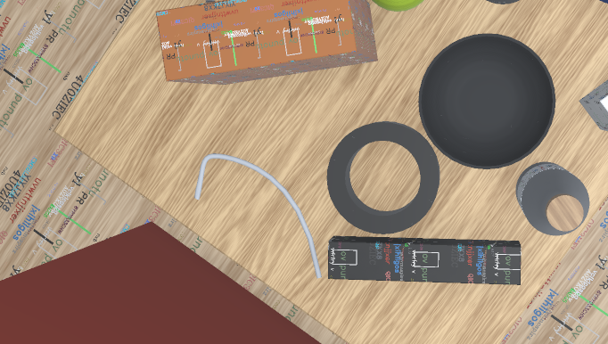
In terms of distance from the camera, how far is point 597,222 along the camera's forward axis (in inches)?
81.07

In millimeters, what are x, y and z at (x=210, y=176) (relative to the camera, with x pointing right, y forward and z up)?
(-100, 1205, -4)

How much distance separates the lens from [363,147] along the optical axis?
46.45 inches

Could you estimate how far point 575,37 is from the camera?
114.2cm

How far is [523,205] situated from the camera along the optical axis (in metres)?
1.02

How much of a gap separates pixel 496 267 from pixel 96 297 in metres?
0.71

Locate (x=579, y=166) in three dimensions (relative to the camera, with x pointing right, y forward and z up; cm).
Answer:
(28.3, 115.0, 0.6)

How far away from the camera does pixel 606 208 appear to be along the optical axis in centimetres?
205.5

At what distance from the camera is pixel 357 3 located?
3.346 ft

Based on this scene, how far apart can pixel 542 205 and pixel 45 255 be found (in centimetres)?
143.6

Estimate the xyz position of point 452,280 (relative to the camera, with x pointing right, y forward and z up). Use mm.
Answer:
(149, 1129, -109)

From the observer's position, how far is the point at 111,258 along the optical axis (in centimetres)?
182.7

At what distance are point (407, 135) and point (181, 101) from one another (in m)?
0.25

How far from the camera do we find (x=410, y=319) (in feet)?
3.89

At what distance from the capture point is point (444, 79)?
1.15 meters

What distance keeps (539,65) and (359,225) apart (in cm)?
24.1
